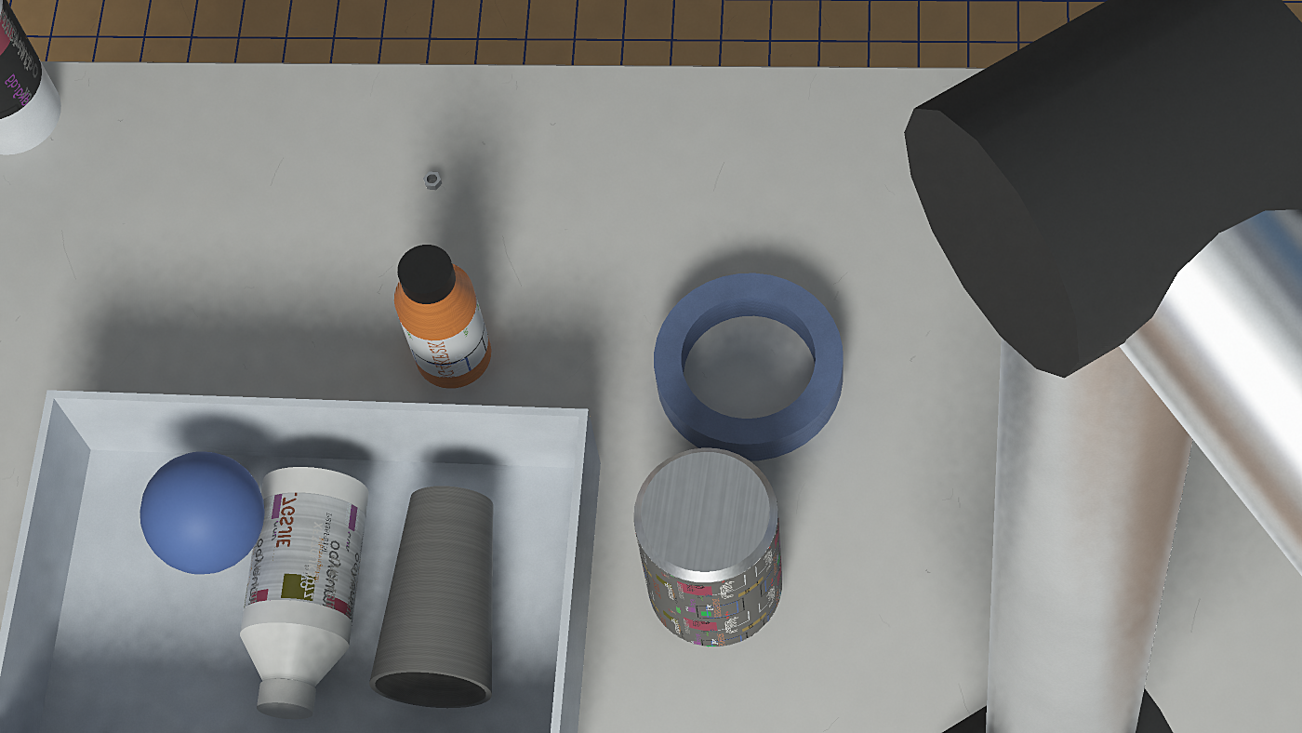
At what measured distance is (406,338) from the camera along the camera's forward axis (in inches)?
53.03

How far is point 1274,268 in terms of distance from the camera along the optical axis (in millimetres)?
627

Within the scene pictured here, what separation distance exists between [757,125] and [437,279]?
0.254m

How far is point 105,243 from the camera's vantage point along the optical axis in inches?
56.66

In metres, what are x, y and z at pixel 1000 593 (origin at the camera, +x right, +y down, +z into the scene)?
(0.130, 0.084, 0.887)

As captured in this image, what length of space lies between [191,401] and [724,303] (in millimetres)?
305

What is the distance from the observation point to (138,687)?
1.314m

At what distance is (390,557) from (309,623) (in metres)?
0.086

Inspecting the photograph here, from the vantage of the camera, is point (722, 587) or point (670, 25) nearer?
point (722, 587)

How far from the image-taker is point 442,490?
4.234 ft

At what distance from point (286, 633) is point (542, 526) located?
16.0 cm

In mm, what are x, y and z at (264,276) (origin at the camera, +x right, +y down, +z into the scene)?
(-230, -53, 1422)

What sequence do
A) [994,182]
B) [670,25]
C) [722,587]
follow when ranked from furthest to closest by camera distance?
[670,25] > [722,587] > [994,182]

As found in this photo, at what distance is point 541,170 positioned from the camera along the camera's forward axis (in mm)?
1439

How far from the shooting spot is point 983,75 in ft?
2.116

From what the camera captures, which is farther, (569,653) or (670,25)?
(670,25)

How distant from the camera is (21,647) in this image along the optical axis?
1.276m

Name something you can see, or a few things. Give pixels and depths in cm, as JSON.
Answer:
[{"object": "bottle", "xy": [441, 318], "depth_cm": 130.9}, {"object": "ball", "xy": [202, 513], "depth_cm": 125.2}]
